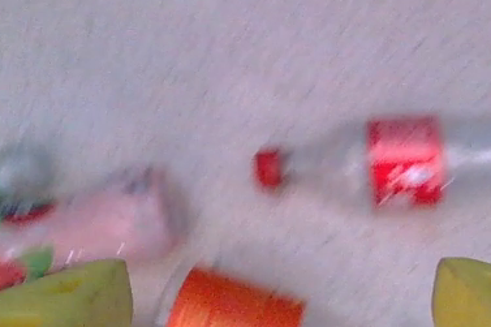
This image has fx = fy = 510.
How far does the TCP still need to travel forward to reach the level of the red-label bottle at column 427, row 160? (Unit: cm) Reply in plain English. The approach-axis offset between the TCP and the red-label bottle at column 427, row 160 is 20.7 cm.
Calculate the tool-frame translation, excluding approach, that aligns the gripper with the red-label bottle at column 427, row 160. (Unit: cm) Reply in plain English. The in-plane displacement from the gripper axis to the red-label bottle at column 427, row 160 amounts to 9.6 cm right and 11.0 cm down.
